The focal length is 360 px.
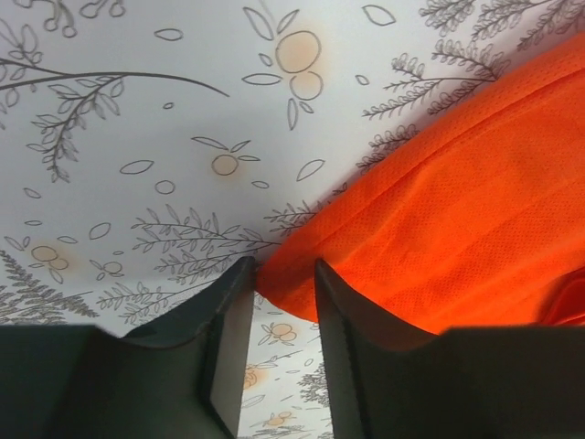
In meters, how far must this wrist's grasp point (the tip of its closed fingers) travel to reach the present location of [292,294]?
0.02

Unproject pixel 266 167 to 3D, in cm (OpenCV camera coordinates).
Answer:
(-0.6, -1.9, 12.4)

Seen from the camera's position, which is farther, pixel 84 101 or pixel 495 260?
pixel 495 260

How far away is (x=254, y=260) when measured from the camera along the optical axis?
0.14 metres

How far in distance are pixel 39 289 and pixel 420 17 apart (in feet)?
0.55

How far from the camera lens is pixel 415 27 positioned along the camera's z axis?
0.334 feet

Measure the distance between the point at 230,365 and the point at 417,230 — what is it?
97 millimetres

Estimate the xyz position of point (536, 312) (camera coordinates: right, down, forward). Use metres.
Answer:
(0.140, 0.050, 0.198)

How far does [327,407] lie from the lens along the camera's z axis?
0.09m

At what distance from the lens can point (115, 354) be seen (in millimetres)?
36

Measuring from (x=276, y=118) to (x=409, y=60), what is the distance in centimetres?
4.4

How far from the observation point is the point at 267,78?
0.345 feet

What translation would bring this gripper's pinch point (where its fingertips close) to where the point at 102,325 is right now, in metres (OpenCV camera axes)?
(-0.082, 0.029, 0.014)

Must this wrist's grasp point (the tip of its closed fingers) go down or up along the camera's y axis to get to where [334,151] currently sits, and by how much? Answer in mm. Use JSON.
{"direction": "up", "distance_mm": 42}

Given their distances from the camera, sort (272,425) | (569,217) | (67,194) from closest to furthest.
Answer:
(67,194)
(569,217)
(272,425)

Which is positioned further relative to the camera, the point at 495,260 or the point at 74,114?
the point at 495,260

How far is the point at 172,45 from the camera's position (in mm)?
96

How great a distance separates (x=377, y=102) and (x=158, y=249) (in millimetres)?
96

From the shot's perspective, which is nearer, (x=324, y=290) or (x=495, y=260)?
(x=324, y=290)

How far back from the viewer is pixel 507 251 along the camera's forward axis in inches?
6.29

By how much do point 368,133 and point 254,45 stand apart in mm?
47

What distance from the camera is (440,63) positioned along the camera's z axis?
109mm

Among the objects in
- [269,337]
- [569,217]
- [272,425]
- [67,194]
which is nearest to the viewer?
[67,194]

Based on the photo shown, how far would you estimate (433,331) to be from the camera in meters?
0.20

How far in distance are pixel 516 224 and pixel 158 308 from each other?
6.33 inches

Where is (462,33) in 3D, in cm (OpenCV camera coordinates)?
(5.2, -5.6, 10.4)

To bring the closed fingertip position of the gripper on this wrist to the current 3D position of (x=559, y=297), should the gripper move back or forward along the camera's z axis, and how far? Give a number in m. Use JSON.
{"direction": "forward", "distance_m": 0.036}
